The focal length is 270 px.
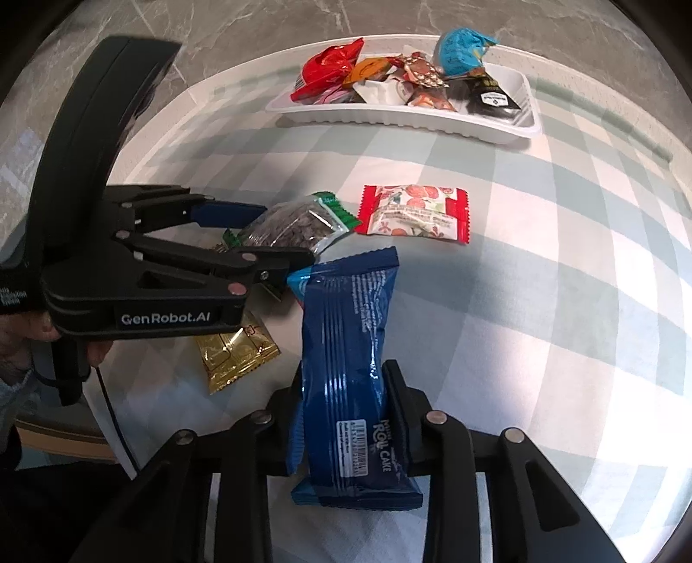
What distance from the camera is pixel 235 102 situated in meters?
0.358

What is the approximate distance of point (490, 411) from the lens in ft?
0.357

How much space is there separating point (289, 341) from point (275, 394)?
58 mm

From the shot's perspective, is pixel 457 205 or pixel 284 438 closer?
pixel 284 438

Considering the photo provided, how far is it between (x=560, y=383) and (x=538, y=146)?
20.6cm

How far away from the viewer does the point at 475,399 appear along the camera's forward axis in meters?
0.113

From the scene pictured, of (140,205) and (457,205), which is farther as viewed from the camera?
(457,205)

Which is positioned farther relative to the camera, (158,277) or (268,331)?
(268,331)

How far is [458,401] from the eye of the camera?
0.115 m

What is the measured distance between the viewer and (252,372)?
146 mm

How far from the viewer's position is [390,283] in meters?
0.128

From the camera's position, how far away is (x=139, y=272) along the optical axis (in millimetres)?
73

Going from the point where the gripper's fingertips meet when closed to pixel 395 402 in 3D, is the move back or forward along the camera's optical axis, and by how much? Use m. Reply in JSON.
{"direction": "back", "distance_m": 0.040}

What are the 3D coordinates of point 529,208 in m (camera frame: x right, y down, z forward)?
(0.127, -0.064, 0.145)

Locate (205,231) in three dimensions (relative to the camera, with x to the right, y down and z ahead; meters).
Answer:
(-0.128, -0.062, 0.210)

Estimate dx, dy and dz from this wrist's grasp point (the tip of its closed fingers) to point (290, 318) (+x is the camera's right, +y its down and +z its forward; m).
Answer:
(-0.035, -0.025, 0.025)

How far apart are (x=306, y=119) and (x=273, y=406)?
0.905 feet

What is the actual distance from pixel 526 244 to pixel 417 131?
141 millimetres

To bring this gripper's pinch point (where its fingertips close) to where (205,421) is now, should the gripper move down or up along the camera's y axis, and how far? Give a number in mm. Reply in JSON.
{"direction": "down", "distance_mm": 42}

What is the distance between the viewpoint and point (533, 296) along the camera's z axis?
12.4 centimetres

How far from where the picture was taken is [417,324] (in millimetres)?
136

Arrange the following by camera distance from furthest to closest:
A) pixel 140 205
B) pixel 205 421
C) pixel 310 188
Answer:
pixel 310 188, pixel 205 421, pixel 140 205

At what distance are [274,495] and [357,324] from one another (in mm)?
107

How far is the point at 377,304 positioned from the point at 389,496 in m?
0.081

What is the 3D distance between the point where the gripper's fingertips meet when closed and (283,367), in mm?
40

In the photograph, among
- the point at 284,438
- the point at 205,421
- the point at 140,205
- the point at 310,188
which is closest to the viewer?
the point at 284,438

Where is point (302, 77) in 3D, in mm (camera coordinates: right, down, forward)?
(-51, -254, 222)
